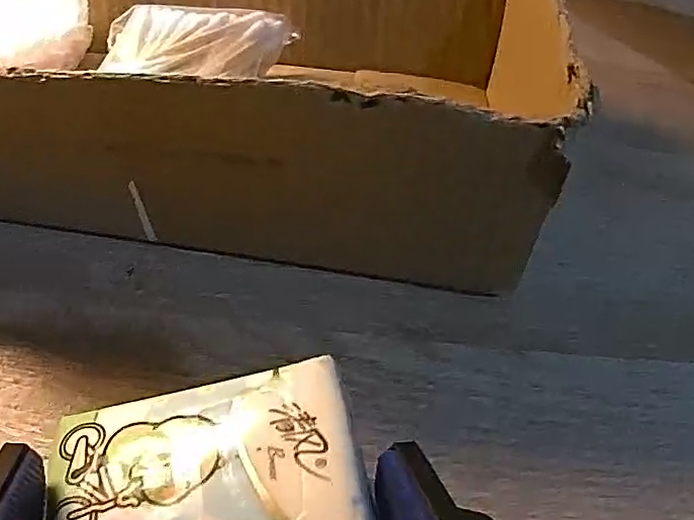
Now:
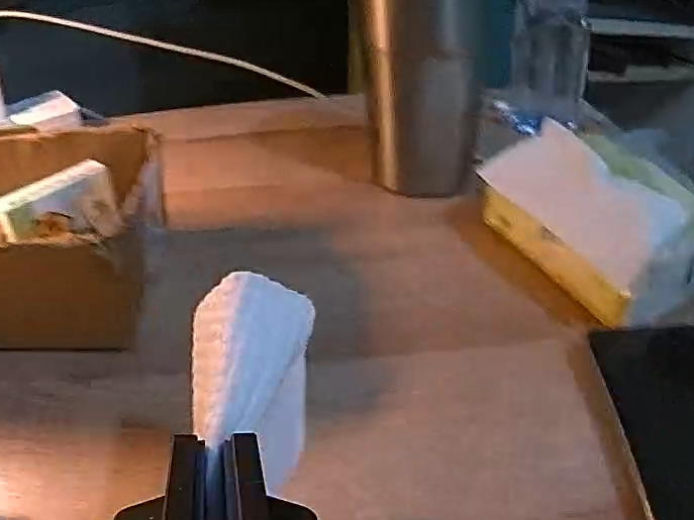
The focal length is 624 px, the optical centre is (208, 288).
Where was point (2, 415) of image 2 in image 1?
hidden
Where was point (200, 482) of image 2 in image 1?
on the gripper
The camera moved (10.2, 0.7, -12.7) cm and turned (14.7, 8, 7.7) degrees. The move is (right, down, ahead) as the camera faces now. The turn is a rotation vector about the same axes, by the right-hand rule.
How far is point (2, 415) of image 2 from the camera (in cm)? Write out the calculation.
Match in image 1: hidden, so can't triangulate
Depth: about 27.6 cm
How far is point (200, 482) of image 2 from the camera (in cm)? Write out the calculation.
Match in image 1: it moves with the camera, so can't triangulate
Depth: about 10.6 cm
